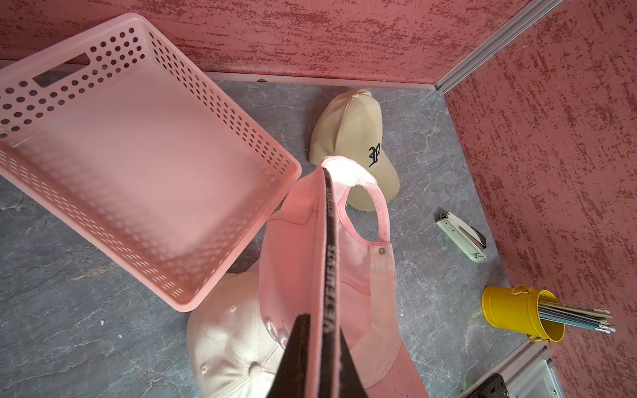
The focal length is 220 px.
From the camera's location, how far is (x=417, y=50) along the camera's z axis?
1.889ft

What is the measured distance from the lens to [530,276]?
617mm

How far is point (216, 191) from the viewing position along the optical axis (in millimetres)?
391

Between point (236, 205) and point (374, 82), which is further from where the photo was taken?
point (374, 82)

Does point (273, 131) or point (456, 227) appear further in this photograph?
point (456, 227)

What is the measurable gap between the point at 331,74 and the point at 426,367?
66.5 centimetres

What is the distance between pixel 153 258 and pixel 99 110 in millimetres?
236

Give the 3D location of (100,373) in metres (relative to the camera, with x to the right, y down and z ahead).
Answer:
(-0.279, 0.214, 0.289)

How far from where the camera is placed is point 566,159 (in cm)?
52.4

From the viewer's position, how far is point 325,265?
0.09m

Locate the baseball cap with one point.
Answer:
[300, 261]

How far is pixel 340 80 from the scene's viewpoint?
584 millimetres

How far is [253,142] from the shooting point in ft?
1.31

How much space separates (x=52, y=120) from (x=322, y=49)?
47.5 centimetres

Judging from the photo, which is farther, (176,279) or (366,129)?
(366,129)

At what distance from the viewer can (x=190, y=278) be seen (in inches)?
13.64

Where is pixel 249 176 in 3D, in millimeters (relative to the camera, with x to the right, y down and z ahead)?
(-123, -36, 417)

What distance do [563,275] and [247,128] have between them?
0.81 m

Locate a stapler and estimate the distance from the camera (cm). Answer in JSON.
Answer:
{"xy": [461, 237], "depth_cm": 56.6}

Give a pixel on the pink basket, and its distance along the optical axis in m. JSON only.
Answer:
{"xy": [221, 104], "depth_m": 0.374}
